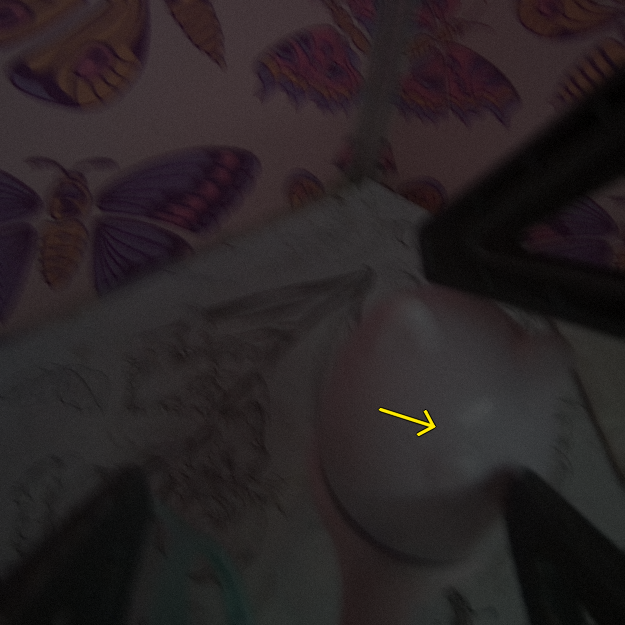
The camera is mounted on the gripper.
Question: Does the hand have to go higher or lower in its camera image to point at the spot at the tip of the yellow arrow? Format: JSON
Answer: {"value": "up"}

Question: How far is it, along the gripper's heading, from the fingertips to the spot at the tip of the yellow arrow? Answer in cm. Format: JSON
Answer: {"value_cm": 0.7}

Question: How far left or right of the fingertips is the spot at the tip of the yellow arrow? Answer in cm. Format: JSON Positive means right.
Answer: {"right_cm": 2.5}

